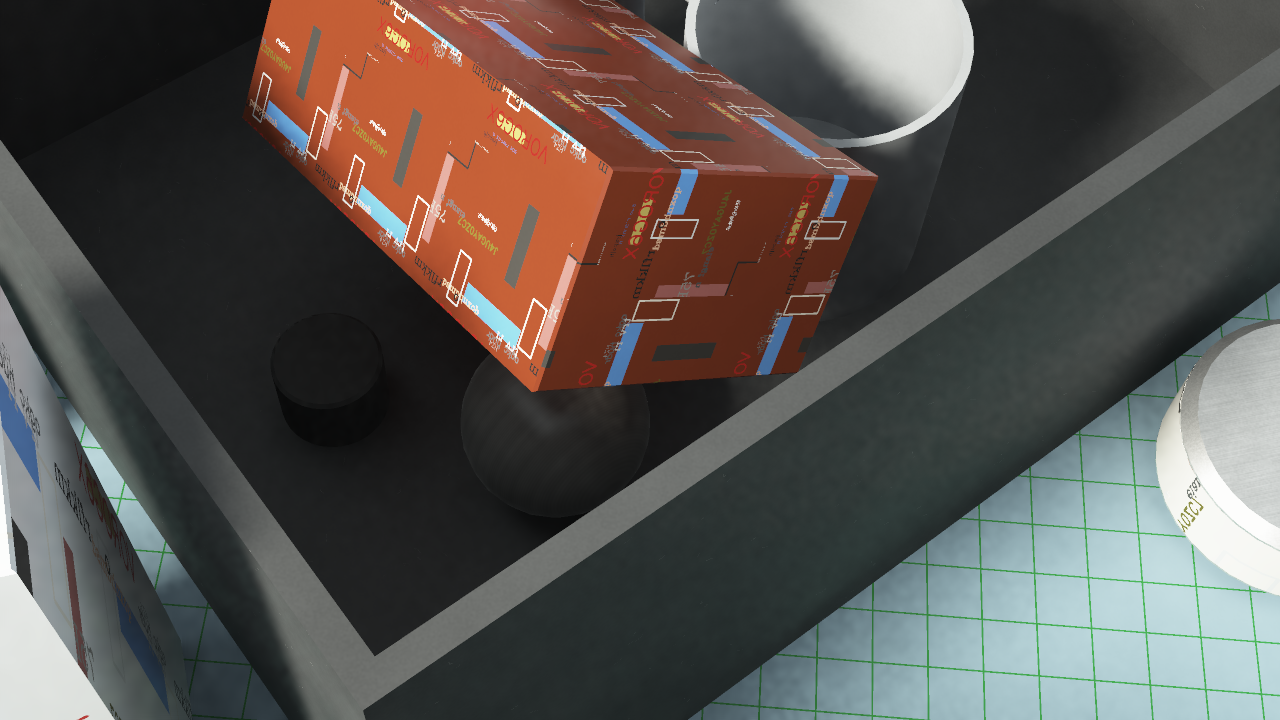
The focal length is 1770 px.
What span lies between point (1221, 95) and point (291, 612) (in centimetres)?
24.9

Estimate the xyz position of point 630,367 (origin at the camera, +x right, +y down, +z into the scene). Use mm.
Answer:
(-2, 2, 444)

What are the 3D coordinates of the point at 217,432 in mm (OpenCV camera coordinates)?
(-133, 23, 557)

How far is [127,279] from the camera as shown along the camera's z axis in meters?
0.58

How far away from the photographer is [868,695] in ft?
1.72

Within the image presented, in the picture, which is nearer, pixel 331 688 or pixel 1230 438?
pixel 331 688

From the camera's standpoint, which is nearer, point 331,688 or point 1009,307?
point 331,688

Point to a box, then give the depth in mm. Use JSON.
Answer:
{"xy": [565, 182], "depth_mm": 415}

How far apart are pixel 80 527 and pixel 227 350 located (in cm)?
18.7

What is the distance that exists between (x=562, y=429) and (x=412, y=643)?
0.527 ft

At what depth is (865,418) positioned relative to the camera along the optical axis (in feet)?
1.35

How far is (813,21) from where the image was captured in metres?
0.58

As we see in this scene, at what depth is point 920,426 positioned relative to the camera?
0.45 m

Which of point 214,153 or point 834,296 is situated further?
point 214,153

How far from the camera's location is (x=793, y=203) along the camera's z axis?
0.45 metres

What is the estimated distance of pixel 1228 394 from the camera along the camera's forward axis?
54.0cm

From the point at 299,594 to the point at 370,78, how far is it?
6.76 inches

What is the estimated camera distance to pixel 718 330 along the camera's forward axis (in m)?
0.46
